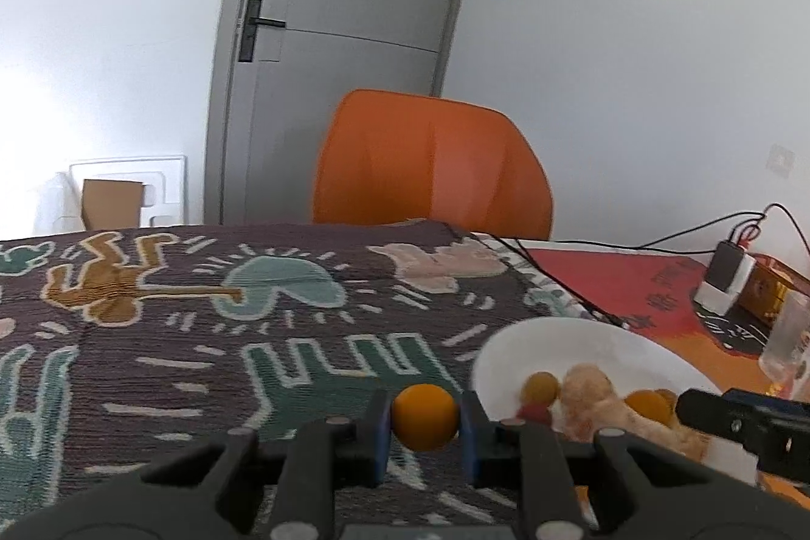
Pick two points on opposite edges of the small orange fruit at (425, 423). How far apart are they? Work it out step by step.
True size ~ 2.1 cm
Edge pixels: (425, 384), (425, 451)
Apparent size = 451 - 384 = 67 px
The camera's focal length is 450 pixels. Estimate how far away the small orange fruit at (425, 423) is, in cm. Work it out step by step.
Depth = focal length * true size / apparent size = 450 * 2.1 / 67 = 14.1 cm
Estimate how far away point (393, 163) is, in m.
0.777
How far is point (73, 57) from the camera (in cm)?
102.7
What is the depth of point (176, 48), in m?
1.203
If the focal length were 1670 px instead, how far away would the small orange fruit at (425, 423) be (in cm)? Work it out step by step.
Depth = focal length * true size / apparent size = 1670 * 2.1 / 67 = 52.3 cm
